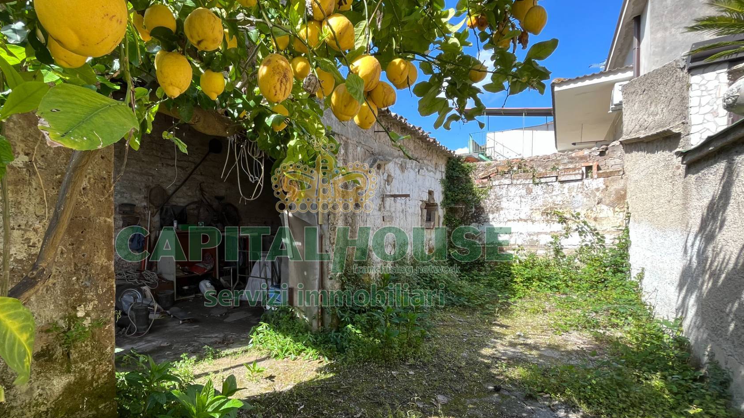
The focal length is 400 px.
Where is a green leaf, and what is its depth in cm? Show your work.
Position in the image: (83, 118)
Opposite edges: (37, 109), (136, 127)
Size in pixels = √((136 - 37)² + (127 - 109)²) = 101 px
Actual size ≈ 9.3 cm
Depth = focal length × actual size / size in pixels = 400 × 9.3 / 101 = 36.8 cm
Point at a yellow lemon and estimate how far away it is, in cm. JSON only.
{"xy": [81, 9], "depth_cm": 39.1}
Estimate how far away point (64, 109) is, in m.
0.367
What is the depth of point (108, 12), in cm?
39.6
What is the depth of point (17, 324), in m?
0.394
